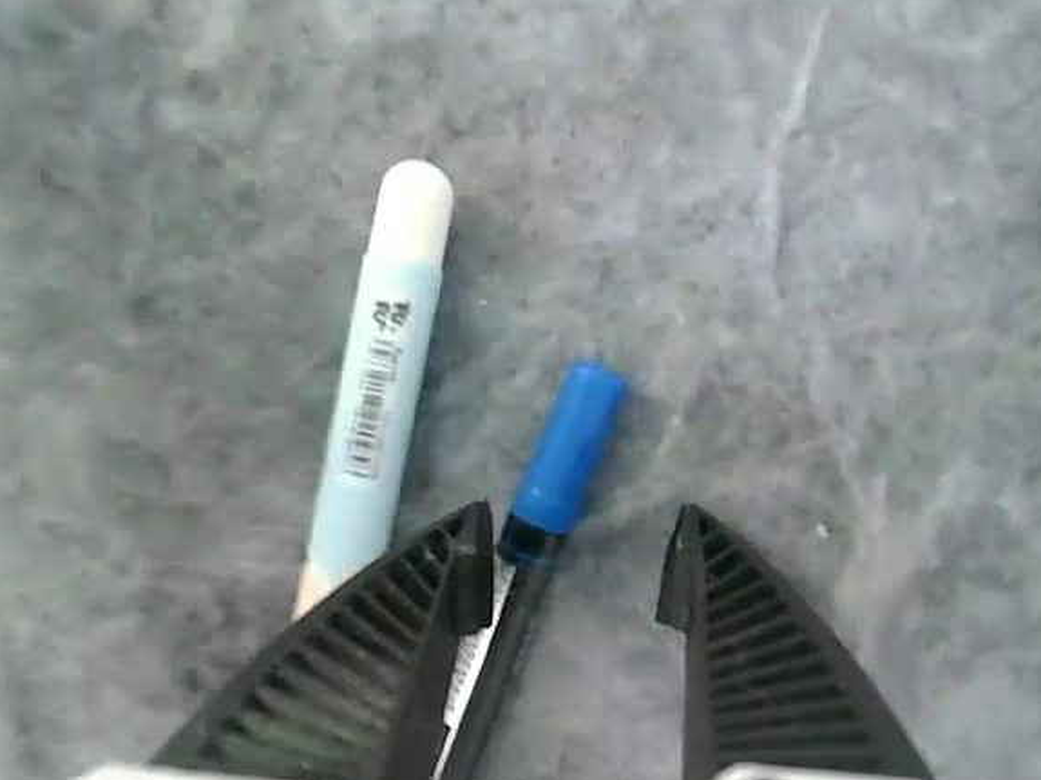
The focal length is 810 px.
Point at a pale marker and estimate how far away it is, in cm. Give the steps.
Location: (384, 391)
Edge pixels: (339, 382), (417, 397)
Span in pixels = sqrt((417 - 339)^2 + (397 - 382)^2) = 79 px
True span: about 1.2 cm
Distance from the camera = focal length * true span / span in pixels = 810 * 1.2 / 79 = 12.3 cm
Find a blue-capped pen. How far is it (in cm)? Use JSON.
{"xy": [569, 442], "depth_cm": 12.3}
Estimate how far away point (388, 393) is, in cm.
12.2
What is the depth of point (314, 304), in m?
0.140
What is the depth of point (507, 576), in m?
0.128
